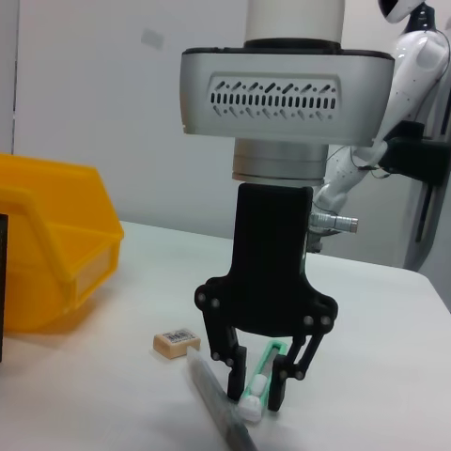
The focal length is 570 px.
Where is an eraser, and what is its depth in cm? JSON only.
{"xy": [177, 341], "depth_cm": 45.1}
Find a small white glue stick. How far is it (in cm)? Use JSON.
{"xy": [253, 405], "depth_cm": 37.4}
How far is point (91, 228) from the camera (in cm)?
55.5
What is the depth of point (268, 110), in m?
0.274
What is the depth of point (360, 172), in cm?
188.1
